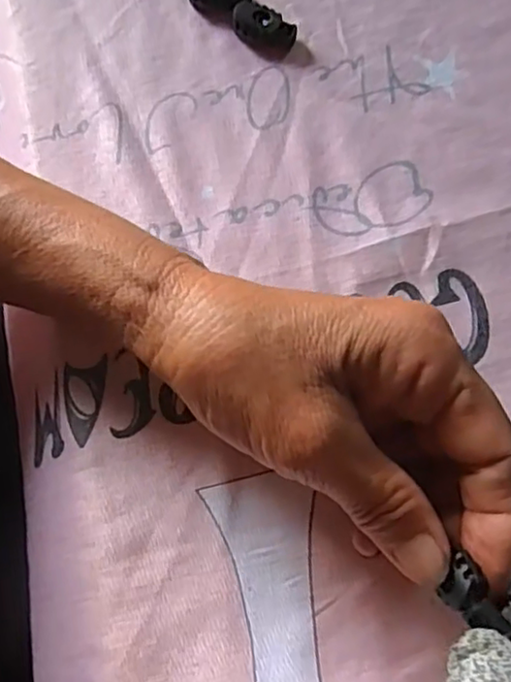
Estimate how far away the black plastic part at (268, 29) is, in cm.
28.8
